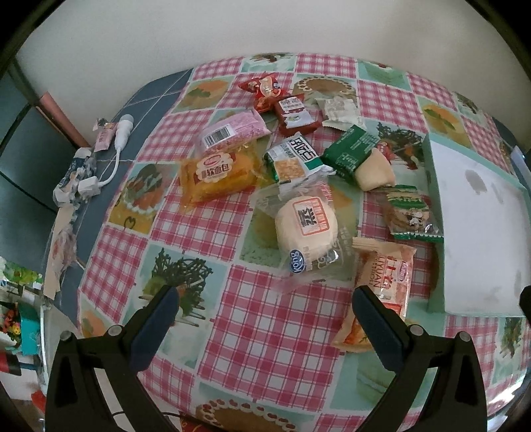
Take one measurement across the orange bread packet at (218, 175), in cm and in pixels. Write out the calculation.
True size ≈ 4.9 cm
Edges: (212, 153), (224, 196)
Size in the image = sqrt((224 - 212)^2 + (196 - 153)^2) = 45 px
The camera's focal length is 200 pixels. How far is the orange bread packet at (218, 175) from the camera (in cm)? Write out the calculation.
Depth = focal length * true size / size in the image = 200 * 4.9 / 45 = 21.8 cm
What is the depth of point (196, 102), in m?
0.34
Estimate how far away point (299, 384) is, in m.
0.14
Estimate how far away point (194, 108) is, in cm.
33.2
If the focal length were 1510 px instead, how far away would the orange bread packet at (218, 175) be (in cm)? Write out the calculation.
Depth = focal length * true size / size in the image = 1510 * 4.9 / 45 = 164.4 cm
